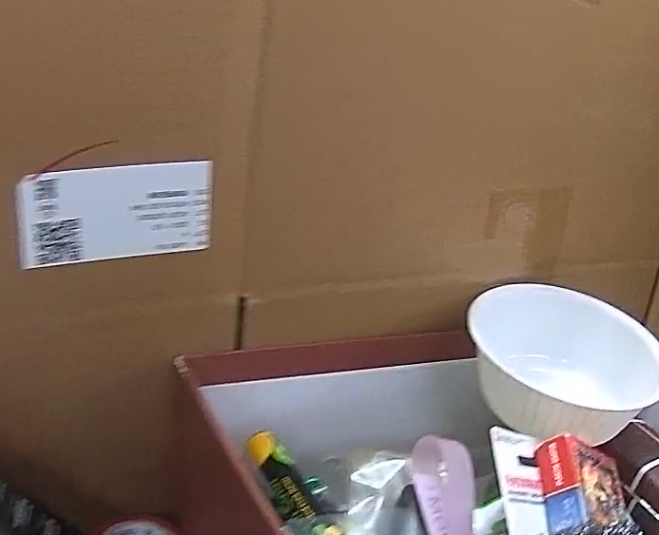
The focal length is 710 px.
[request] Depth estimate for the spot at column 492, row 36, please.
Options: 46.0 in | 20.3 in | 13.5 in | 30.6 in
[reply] 13.5 in
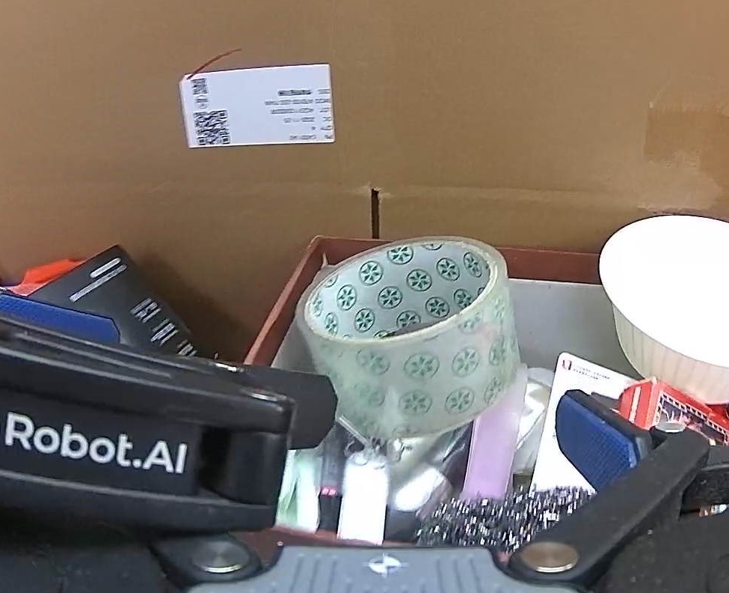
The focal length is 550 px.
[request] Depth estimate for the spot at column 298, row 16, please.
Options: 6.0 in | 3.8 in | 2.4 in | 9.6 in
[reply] 9.6 in
